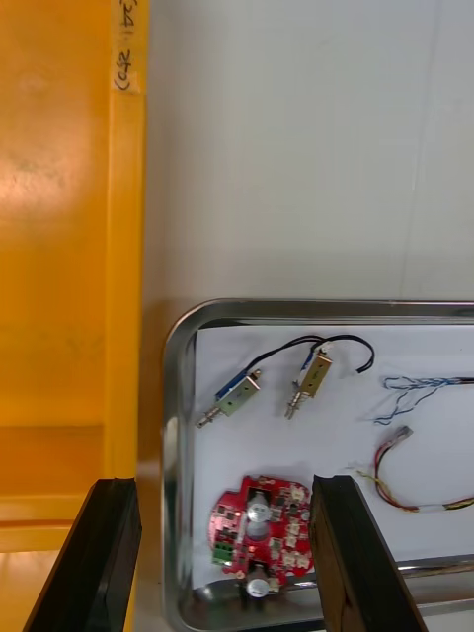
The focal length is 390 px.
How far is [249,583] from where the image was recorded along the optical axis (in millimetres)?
283

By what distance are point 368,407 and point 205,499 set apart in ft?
0.46

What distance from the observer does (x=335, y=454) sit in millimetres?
299

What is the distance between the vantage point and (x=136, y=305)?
19.0cm

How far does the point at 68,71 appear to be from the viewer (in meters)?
0.22

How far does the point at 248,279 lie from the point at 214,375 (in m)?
0.07

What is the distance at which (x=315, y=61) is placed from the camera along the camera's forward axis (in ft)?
0.80

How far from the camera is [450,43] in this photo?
0.838ft

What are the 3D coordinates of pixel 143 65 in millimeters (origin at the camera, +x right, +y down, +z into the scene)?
(-37, -106, 168)

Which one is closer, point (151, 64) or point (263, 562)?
point (151, 64)

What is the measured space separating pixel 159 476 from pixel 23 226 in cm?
19.2

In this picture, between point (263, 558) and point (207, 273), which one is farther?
point (263, 558)

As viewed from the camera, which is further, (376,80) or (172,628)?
(172,628)

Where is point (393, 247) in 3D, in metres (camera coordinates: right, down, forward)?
(0.119, -0.042, 0.277)

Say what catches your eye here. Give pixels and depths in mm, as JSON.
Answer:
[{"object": "board", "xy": [262, 533], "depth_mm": 295}]

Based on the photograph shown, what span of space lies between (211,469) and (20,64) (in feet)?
0.94

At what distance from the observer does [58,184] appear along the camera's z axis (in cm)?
23.3

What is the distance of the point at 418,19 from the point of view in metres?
0.25
